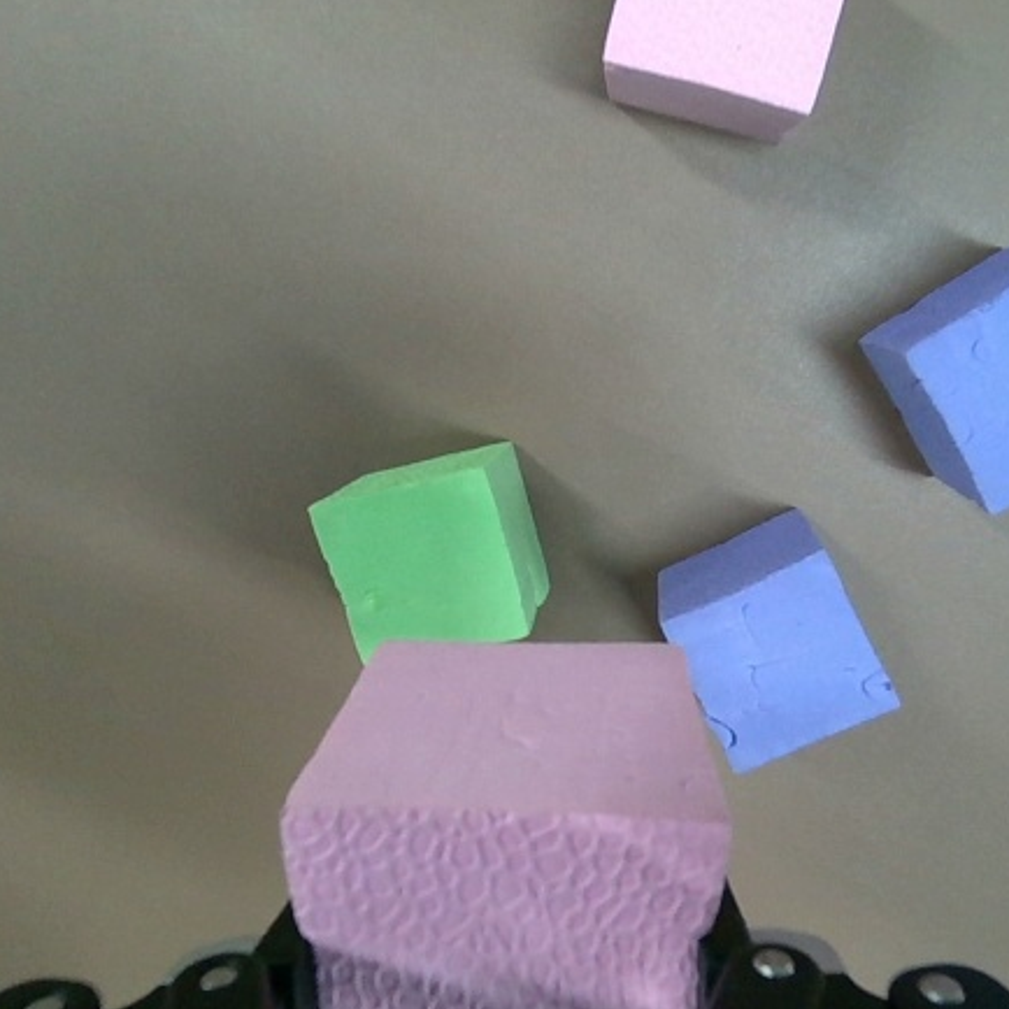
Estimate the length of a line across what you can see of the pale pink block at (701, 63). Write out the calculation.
True span ≈ 6.0 cm
Endpoints: (605, 63), (826, 63)
Span in the image = 826 - 605 = 221 px
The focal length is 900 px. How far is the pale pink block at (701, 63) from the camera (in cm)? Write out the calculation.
Distance from the camera = focal length × true span / span in the image = 900 × 6.0 / 221 = 24.4 cm
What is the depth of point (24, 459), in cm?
35.4
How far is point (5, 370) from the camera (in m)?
0.345
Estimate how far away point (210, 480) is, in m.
0.350
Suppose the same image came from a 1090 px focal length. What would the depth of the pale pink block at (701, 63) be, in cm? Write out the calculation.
Distance from the camera = focal length × true span / span in the image = 1090 × 6.0 / 221 = 29.6 cm
